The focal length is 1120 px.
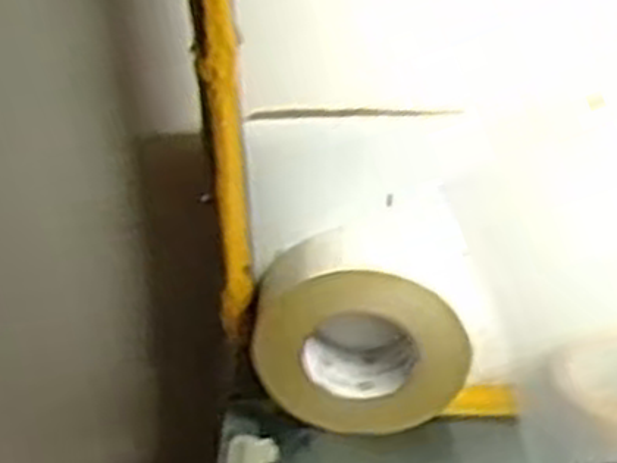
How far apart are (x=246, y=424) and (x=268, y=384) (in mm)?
65

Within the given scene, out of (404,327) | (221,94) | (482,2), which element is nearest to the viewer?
(221,94)

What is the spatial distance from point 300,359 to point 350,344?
60 mm

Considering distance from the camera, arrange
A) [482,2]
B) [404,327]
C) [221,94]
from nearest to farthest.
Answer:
[221,94]
[404,327]
[482,2]

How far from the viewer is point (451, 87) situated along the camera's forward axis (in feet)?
3.09

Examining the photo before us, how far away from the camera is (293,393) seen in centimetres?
79.0

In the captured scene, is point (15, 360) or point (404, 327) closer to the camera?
point (404, 327)

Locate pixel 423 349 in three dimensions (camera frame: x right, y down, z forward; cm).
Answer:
(7.8, 8.0, 77.6)

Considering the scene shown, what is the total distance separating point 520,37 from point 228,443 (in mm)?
403

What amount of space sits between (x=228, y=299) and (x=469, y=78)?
29.7cm

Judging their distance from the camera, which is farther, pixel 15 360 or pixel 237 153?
pixel 15 360

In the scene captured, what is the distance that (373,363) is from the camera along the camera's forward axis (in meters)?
0.84

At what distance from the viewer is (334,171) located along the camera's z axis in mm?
928

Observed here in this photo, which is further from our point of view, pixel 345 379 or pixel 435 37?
pixel 435 37

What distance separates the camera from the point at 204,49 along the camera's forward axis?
2.226ft

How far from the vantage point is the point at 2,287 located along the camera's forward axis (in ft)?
3.07

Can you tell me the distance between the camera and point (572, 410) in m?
0.76

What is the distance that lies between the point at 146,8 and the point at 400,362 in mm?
321

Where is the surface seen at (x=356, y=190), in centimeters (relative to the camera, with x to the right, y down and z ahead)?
(3.9, -3.4, 93.3)

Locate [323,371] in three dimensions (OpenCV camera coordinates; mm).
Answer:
(11, 101, 818)

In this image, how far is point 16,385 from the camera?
1.01m

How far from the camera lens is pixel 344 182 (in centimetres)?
93.0

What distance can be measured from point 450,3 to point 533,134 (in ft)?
0.43
